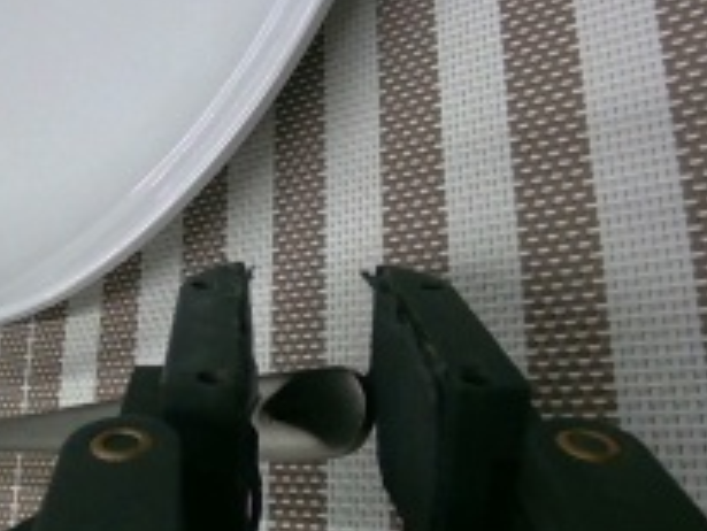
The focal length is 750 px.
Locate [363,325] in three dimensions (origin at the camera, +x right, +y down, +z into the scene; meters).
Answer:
(0.001, 0.010, 0.128)

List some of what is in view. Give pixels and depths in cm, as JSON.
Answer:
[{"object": "placemat", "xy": [632, 208], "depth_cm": 11.4}]

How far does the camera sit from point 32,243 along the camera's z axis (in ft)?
0.53

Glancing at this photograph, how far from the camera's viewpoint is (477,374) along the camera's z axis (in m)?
0.07

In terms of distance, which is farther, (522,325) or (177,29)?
(177,29)

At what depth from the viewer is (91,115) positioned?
0.17m

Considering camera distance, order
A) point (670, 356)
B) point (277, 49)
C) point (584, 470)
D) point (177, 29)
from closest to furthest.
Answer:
1. point (584, 470)
2. point (670, 356)
3. point (277, 49)
4. point (177, 29)

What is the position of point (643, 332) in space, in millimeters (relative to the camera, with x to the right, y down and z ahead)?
(39, 9, 109)

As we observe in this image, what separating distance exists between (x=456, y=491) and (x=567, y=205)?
0.06m

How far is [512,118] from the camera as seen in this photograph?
126 mm

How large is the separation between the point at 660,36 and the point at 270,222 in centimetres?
7.1

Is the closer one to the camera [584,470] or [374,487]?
[584,470]

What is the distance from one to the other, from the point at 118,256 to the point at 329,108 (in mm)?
49

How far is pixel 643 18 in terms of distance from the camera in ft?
0.40

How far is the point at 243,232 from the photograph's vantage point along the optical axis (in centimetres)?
14.7

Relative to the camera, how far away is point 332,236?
136 millimetres

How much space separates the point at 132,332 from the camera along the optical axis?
0.15 m
